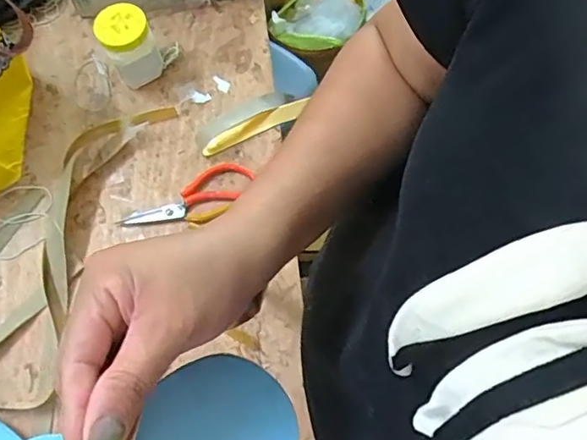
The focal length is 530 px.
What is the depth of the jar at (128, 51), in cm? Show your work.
Edge pixels: (109, 5), (148, 84)
Real span ≈ 12.6 cm
Span in the image = √((148 − 109)² + (84 − 5)²) = 88 px
Distance from the camera = focal length × real span ÷ span in the image = 530 × 12.6 ÷ 88 = 75.9 cm
